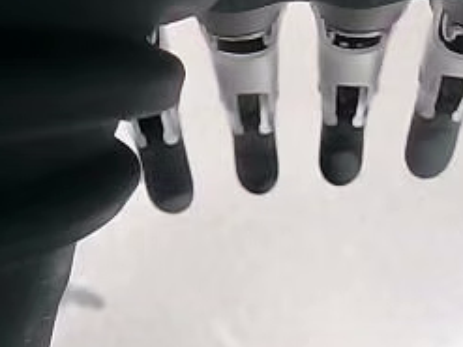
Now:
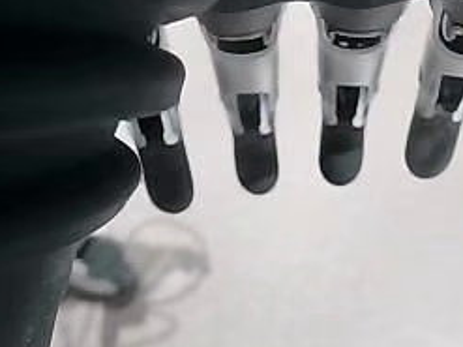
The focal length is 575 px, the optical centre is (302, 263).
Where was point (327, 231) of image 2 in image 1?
hidden
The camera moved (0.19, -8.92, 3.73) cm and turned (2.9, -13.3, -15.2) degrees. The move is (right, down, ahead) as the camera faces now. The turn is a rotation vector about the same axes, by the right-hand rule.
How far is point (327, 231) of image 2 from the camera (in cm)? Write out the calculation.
In image 1: hidden, so can't triangulate
Estimated depth ≈ 62.0 cm
